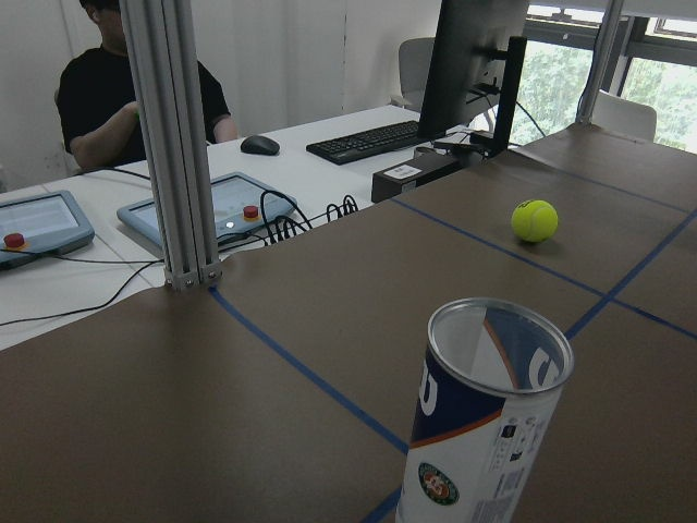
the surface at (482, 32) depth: 113.0 cm.
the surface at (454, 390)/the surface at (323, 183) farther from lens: The surface at (323, 183).
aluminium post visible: Y.
